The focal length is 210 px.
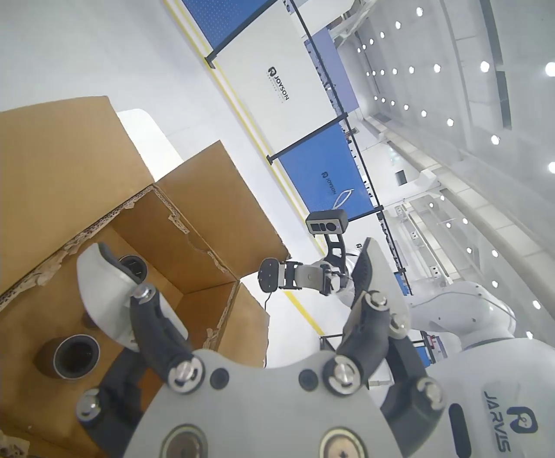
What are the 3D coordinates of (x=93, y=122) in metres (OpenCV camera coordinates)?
(-0.195, -0.125, 0.223)

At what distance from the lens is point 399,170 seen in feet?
18.763

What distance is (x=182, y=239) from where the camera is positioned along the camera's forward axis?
35.8 centimetres

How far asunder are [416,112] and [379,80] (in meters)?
1.410

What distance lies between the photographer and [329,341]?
242.9cm

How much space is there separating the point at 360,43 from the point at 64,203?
7.676 metres

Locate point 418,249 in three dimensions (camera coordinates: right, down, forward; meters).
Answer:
(3.940, 0.418, 5.199)

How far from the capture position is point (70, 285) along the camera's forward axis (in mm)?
294

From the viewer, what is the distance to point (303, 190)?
3.237 m

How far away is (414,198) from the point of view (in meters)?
5.433

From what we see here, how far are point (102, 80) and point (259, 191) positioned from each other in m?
1.691

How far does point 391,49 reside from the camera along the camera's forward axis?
5.133 m

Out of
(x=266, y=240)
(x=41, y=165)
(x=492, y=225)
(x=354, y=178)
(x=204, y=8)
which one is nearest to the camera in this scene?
(x=41, y=165)

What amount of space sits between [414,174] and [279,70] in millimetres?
5259

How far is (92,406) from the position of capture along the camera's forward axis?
0.064 meters

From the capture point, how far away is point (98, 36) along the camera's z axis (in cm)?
119.8

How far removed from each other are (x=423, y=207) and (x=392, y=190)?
1008 millimetres

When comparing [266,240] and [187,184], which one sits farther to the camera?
[266,240]

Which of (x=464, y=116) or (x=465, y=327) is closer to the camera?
(x=465, y=327)

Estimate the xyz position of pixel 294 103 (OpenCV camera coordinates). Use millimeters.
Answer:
(358, -1583, 2511)

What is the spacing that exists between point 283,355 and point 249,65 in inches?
121.26

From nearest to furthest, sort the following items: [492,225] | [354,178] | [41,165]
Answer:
[41,165]
[354,178]
[492,225]

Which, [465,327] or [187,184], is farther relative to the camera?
[465,327]
